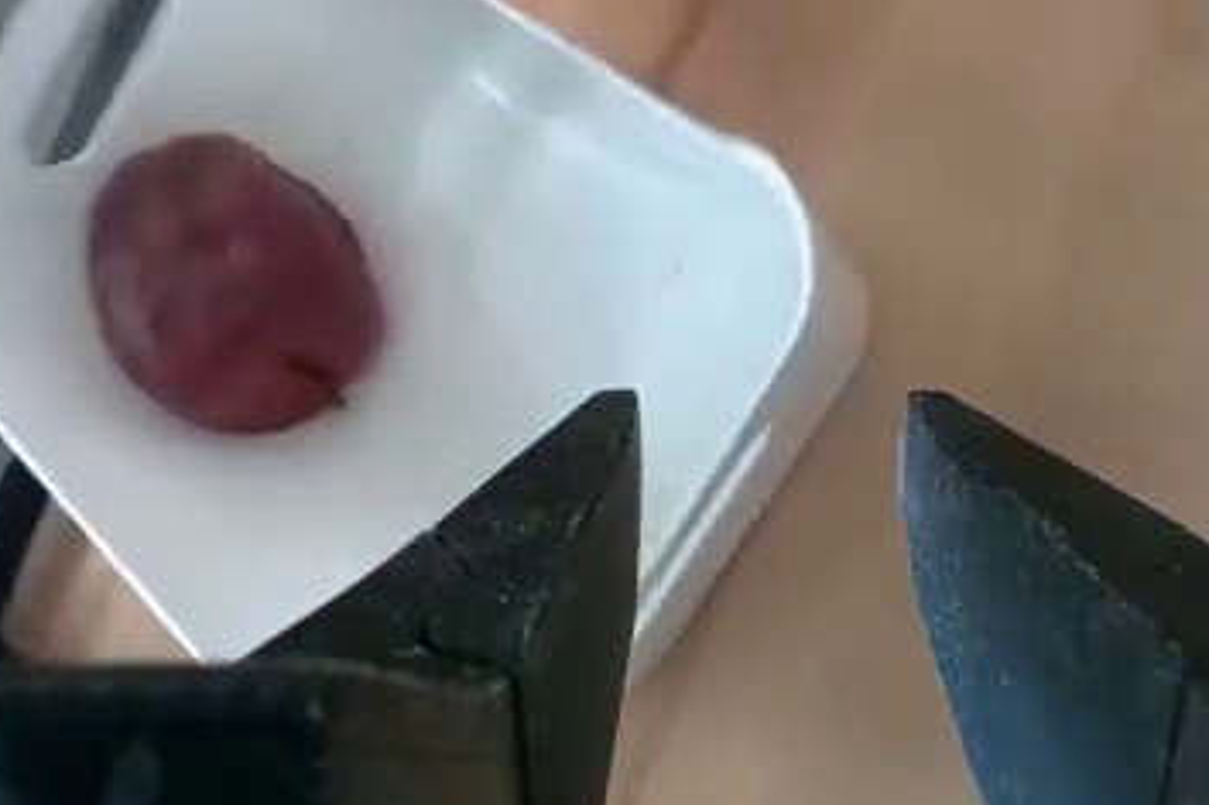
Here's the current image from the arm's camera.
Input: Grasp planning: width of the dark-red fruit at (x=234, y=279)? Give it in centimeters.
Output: About 7.7 centimeters across.
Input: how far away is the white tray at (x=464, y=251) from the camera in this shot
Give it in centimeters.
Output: The white tray at (x=464, y=251) sits about 30.0 centimeters away.
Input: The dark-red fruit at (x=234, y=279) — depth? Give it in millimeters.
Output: Around 261 millimeters.
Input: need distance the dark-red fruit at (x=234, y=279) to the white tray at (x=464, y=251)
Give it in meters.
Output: Approximately 0.062 meters.
